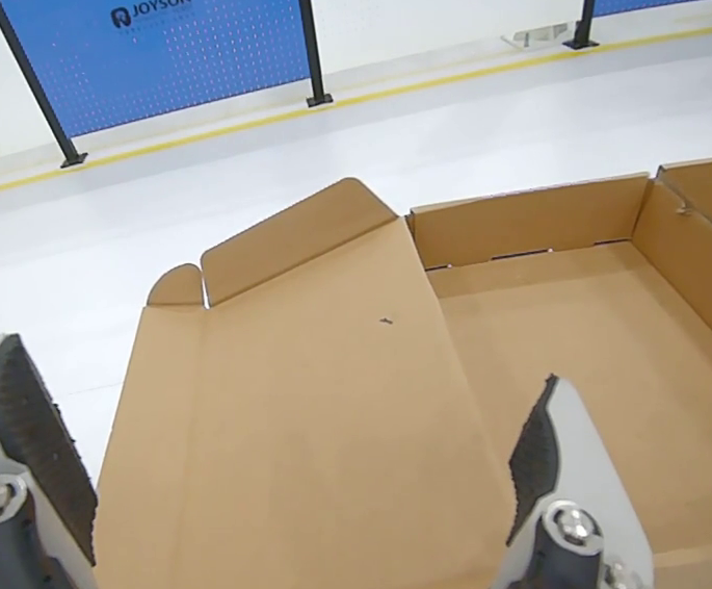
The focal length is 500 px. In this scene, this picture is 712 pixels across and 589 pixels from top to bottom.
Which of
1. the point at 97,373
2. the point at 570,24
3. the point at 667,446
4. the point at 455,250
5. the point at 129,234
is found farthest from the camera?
the point at 570,24

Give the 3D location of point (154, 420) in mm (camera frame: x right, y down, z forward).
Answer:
(-155, 97, 361)

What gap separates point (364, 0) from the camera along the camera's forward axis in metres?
2.74

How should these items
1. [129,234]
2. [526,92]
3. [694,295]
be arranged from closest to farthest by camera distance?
[694,295], [129,234], [526,92]

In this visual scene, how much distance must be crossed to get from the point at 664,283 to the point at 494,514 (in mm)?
310

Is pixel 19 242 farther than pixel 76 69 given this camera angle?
No

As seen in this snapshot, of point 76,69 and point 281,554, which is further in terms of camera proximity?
point 76,69

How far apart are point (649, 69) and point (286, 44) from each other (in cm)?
178.3

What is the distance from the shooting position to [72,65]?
8.956ft

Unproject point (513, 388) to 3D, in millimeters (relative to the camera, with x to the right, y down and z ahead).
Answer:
(117, 70, 383)

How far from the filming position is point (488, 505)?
243mm

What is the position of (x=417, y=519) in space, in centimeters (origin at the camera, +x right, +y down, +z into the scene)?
(3.2, 11.4, 24.7)

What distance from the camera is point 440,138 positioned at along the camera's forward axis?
7.561 ft

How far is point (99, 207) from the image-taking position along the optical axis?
2333mm

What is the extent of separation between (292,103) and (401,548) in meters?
2.97

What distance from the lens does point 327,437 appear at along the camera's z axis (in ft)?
1.00

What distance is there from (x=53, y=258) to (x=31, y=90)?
1.37 m

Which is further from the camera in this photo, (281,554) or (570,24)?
(570,24)

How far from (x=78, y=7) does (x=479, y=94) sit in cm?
213.9

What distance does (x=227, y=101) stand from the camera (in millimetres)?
3045

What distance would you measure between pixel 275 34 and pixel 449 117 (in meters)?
1.09

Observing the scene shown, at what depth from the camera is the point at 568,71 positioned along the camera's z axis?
267.5 cm

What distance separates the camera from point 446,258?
49.7cm
